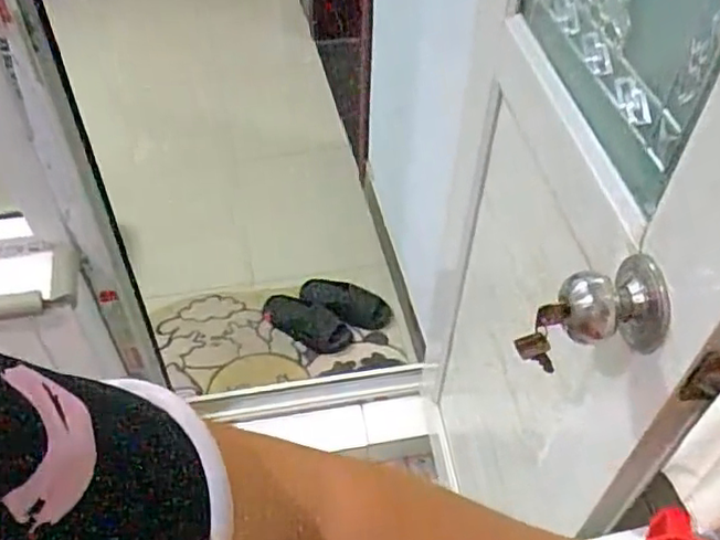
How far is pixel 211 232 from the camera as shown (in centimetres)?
180.7

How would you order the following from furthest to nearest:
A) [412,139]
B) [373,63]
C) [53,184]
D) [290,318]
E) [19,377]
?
[290,318]
[412,139]
[373,63]
[53,184]
[19,377]

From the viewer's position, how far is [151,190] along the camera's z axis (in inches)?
67.78

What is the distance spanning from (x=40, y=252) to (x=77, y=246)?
51 millimetres

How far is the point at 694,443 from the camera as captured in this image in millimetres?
447

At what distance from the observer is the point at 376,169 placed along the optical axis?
1.545 m

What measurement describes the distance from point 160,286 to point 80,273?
758 millimetres

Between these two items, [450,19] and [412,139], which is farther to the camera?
[412,139]

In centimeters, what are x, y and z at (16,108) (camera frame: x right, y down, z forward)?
(-42.4, -19.8, 83.7)

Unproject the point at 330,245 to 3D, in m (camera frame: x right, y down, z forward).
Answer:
(-0.075, -0.061, 1.729)

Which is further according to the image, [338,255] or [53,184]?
[338,255]

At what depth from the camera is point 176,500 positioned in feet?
0.867

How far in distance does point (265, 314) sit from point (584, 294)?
4.229ft

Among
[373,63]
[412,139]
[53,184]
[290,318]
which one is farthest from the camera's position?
[290,318]

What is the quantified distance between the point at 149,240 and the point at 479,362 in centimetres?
92.6

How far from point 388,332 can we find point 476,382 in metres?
0.351

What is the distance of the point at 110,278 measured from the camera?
102.9cm

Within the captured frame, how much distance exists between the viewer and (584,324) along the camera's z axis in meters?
0.484

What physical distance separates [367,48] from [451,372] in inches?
25.41

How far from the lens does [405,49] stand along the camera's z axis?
3.750ft

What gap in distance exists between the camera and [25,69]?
2.508 feet

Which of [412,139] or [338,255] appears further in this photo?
[338,255]

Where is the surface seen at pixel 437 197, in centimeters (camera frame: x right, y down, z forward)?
(16.7, -15.6, 146.6)
